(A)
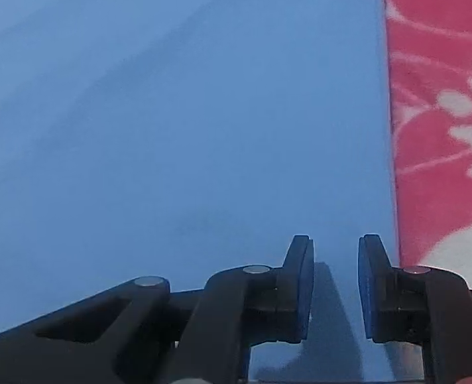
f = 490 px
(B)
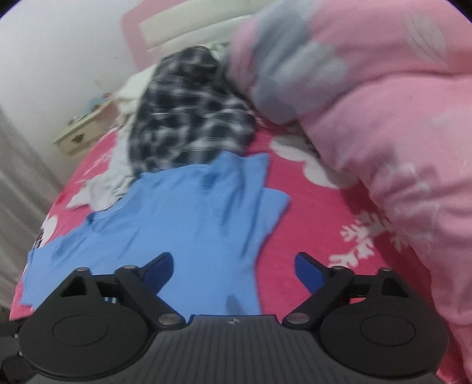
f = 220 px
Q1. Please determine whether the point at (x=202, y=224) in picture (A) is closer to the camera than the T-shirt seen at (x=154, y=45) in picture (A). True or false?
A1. True

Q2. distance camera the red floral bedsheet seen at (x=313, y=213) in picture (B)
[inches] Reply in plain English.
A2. The camera sees the red floral bedsheet seen at (x=313, y=213) in picture (B) at a depth of 11.0 inches.

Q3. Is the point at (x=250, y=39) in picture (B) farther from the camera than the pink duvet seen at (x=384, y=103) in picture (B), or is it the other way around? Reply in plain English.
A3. Out of the point at (x=250, y=39) in picture (B) and the pink duvet seen at (x=384, y=103) in picture (B), the one further from the camera is the point at (x=250, y=39) in picture (B).

